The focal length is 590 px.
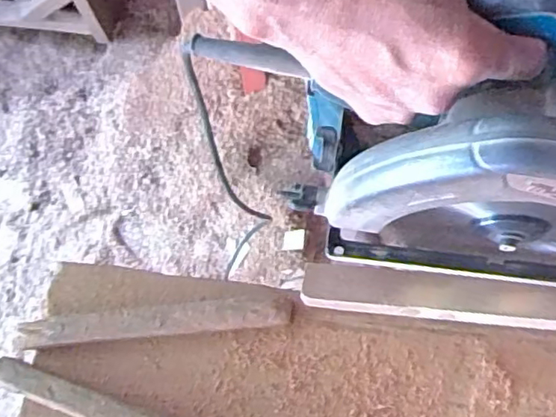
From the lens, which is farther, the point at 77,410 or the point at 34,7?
the point at 34,7

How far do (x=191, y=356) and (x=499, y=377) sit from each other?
0.240 meters

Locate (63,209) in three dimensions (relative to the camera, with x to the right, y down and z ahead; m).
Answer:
(-0.468, 0.002, 1.302)

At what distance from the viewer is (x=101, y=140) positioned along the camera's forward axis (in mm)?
1330

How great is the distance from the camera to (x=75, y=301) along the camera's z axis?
49.8 cm

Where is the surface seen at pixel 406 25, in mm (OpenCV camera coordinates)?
(58, -83, 267)

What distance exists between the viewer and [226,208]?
1.152m

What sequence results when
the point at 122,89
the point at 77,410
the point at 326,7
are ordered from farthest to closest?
1. the point at 122,89
2. the point at 77,410
3. the point at 326,7

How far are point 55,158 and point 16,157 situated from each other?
88 mm

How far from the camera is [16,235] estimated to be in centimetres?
128.2

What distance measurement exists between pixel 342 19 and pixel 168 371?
318 mm

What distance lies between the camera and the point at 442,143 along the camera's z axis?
0.279m

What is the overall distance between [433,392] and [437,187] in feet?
0.737

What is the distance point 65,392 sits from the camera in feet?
1.506

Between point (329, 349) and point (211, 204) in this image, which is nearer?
point (329, 349)

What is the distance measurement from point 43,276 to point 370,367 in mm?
958

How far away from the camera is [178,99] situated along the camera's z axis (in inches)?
48.40

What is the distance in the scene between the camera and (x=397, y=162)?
0.295 metres

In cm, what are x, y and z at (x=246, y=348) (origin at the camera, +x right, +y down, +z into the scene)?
(-2.5, 11.2, 47.5)

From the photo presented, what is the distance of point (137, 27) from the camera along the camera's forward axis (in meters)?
1.431

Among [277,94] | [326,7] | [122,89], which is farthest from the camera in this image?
[122,89]

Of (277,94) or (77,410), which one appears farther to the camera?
(277,94)

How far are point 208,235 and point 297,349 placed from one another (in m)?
0.733
